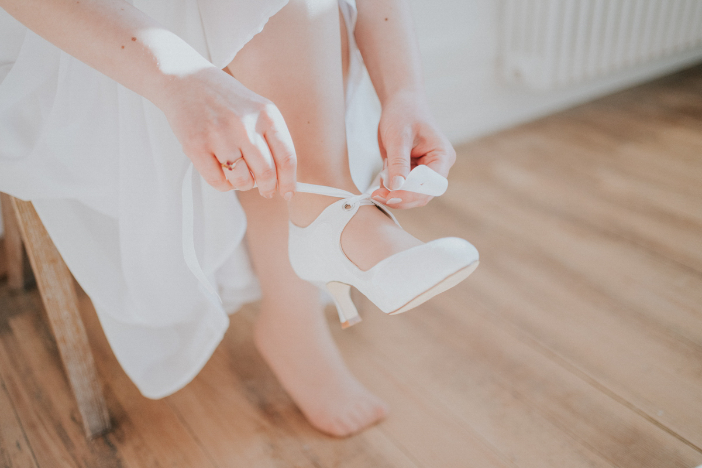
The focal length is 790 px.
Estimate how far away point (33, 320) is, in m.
1.251
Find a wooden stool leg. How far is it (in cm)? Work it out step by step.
Pixel: (64, 317)
Opposite edges: (24, 201), (102, 431)
Size in the image = √((102 - 24)² + (431 - 201)²) = 243 px
Real size ≈ 29.0 cm
Depth = focal length · real size / size in the image = 790 · 29.0 / 243 = 94.3 cm
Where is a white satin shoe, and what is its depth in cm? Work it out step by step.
Pixel: (390, 271)
Opposite edges: (288, 246), (477, 264)
Size in the image = √((477 - 288)² + (264 - 246)²) = 190 px
Real size ≈ 20.0 cm
Depth = focal length · real size / size in the image = 790 · 20.0 / 190 = 83.2 cm
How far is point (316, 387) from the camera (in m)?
1.039
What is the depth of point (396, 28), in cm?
92.9
